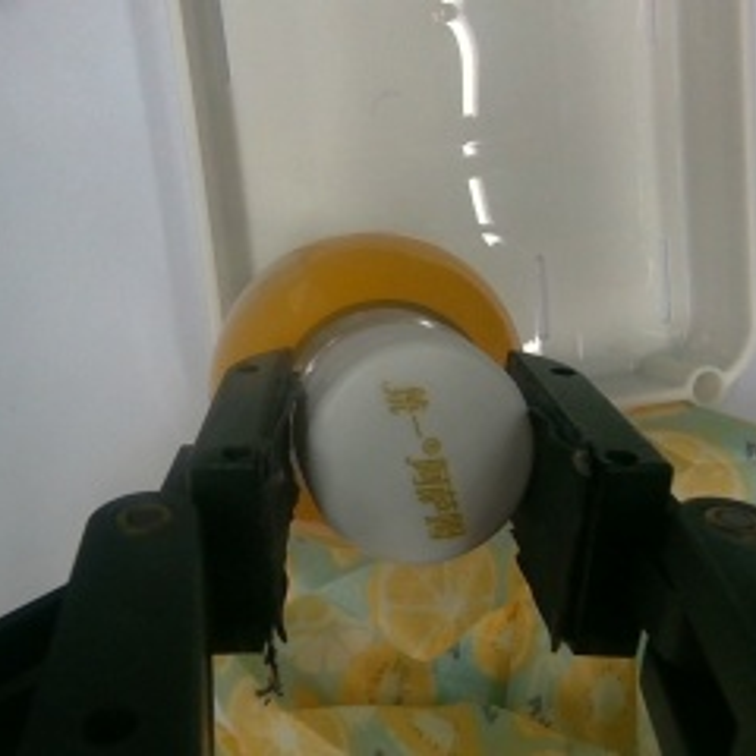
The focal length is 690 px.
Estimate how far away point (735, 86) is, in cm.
25.2
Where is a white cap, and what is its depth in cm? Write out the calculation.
Position in the image: (417, 455)
Edge pixels: (402, 557), (428, 322)
Size in pixels = √((428 − 402)² + (557 − 322)²) = 236 px
Physical size ≈ 3.2 cm
Depth = focal length × physical size / size in pixels = 690 × 3.2 / 236 = 9.4 cm
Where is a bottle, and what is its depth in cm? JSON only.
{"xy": [429, 363], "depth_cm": 8.9}
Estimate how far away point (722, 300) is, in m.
0.273
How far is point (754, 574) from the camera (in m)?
0.063
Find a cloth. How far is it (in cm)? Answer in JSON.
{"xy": [417, 691], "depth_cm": 29.6}
